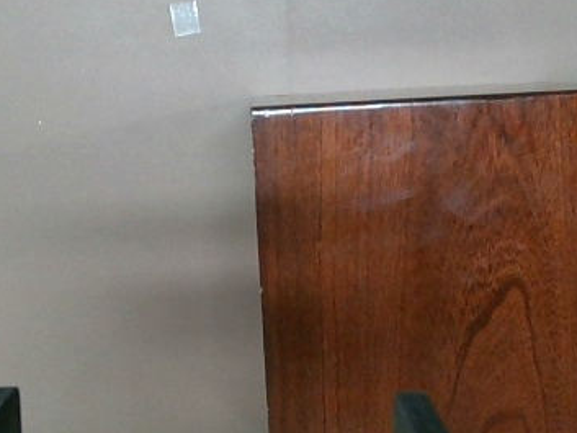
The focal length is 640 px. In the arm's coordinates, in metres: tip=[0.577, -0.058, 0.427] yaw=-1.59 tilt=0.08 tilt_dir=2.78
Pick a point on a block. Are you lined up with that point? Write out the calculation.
Block: at (466, 245)
Going straight down, the gripper lands at: (249, 160)
Error right in the image ≈ 0.137 m
Error up in the image ≈ -0.023 m
Image right, in the arm's axes = (cos(yaw), sin(yaw)) = (cos(-1.59), sin(-1.59)) = (-0.019, -1.000)
Image up, in the arm's axes = (-sin(yaw), cos(yaw)) = (1.000, -0.019)
Move = error right × image right + error up × image up = 0.137 × (-0.019, -1.000) + (-0.023) × (1.000, -0.019) = (-0.026, -0.137) m
Goal = tip + move = (0.577, -0.058) + (-0.026, -0.137) = (0.551, -0.195) m
Distance to move = √((-0.026)² + (-0.137)²) = 0.139 m
Lined up (within 0.02 m)? 0.139 ≥ 0.02, so no
